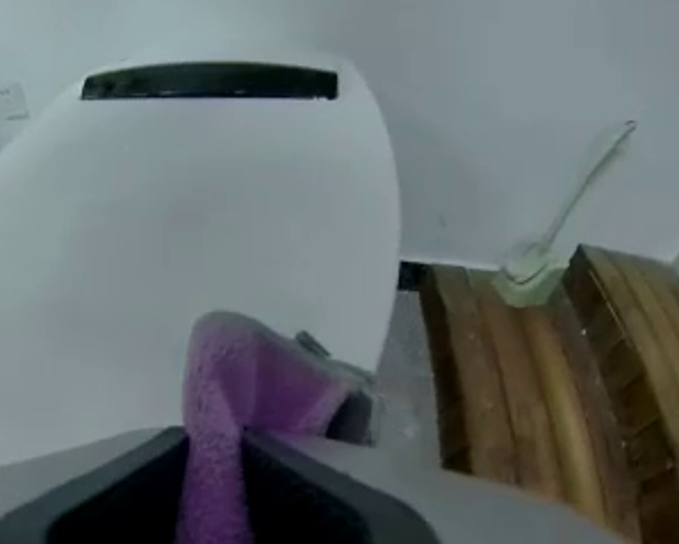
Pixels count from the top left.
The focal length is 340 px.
range to pixel <149, 460>: 6.9 cm.
Euclidean distance pixel <126, 151> to pixel <256, 73>: 15.6 cm.
pixel <235, 10> z-depth: 43.1 cm.
distance camera to pixel <215, 69>: 30.9 cm.
estimated depth of pixel <126, 151>: 24.8 cm.
